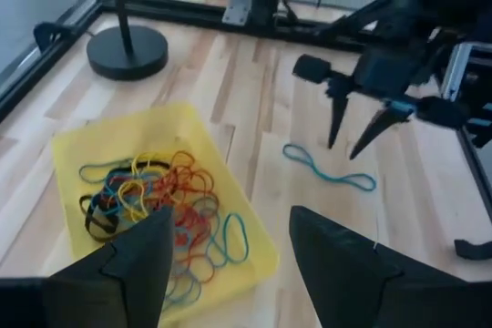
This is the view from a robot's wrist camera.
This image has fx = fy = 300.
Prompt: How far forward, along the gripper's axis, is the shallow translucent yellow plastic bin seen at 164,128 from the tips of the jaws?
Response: 13.5 inches

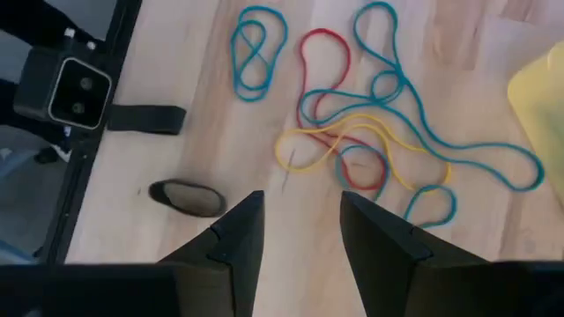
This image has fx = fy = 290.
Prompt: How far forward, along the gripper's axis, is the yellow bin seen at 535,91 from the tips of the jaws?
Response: 3.9 inches

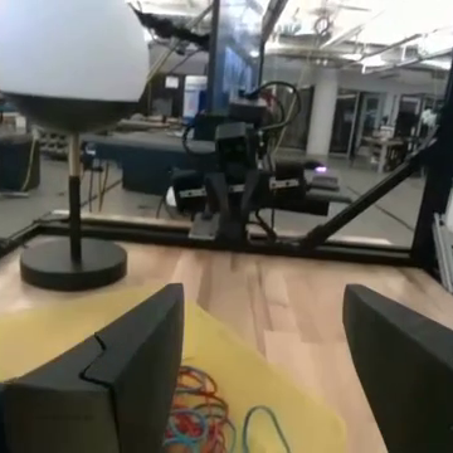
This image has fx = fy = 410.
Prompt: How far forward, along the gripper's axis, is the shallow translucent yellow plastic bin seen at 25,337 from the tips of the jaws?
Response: 8.0 inches

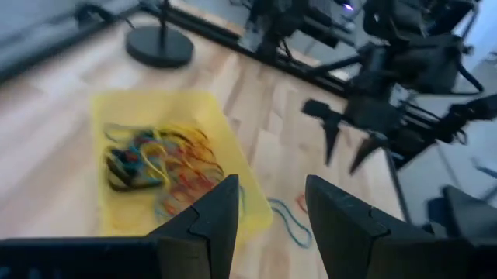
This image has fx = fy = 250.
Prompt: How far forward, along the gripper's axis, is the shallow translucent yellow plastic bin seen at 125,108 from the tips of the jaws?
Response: 11.7 inches

